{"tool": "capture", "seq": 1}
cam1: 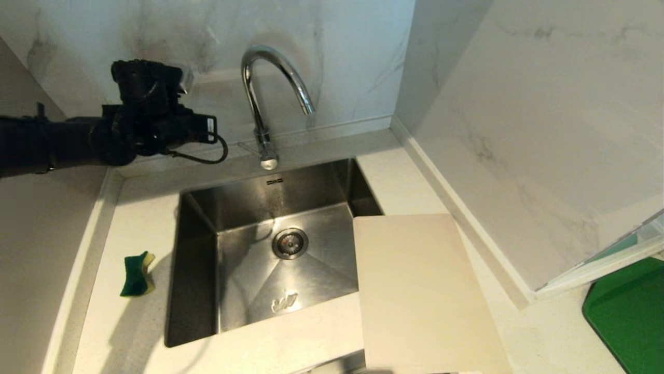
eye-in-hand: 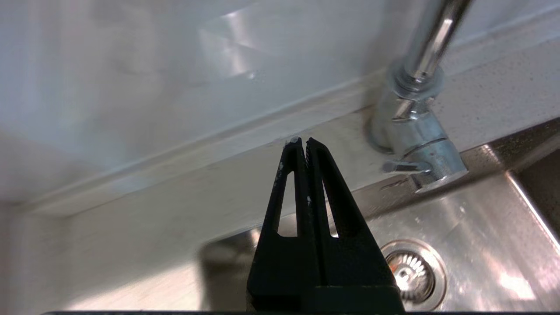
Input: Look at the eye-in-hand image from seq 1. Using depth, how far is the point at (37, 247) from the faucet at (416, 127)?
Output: I'd say 400 millimeters.
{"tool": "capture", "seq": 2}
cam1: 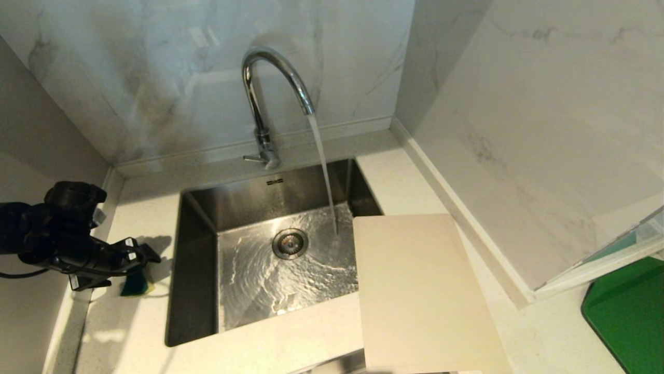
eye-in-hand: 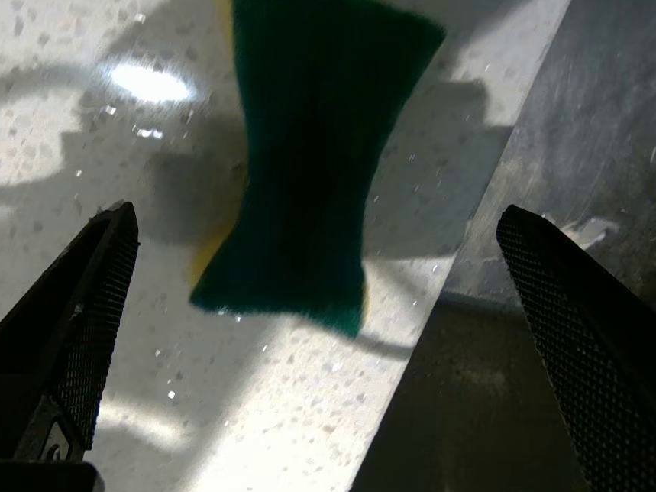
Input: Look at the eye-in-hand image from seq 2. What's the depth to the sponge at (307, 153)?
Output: 132 millimeters or so.
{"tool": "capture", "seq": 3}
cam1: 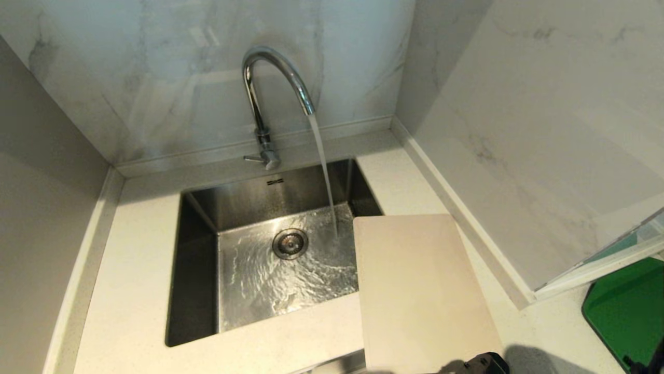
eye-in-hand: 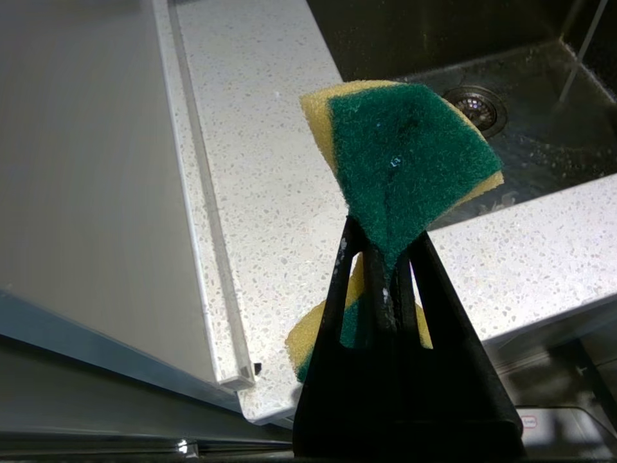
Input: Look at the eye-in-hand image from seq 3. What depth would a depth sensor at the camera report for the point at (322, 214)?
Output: Maybe 341 millimeters.
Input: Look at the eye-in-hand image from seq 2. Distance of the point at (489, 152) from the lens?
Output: It's roughly 144 millimeters from the lens.
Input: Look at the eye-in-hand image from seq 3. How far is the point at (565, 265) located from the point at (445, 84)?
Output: 504 millimeters or so.
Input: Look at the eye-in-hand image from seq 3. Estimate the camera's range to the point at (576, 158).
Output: I'd say 641 millimeters.
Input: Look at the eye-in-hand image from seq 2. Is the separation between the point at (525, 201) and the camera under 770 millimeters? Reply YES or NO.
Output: YES.
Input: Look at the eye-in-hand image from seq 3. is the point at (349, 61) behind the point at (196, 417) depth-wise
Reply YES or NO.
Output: YES.
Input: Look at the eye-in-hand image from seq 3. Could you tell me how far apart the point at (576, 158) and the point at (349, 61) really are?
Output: I get 402 millimeters.
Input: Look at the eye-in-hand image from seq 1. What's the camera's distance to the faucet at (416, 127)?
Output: About 261 millimeters from the camera.
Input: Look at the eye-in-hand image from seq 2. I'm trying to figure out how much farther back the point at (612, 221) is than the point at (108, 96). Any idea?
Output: Around 317 millimeters, I think.
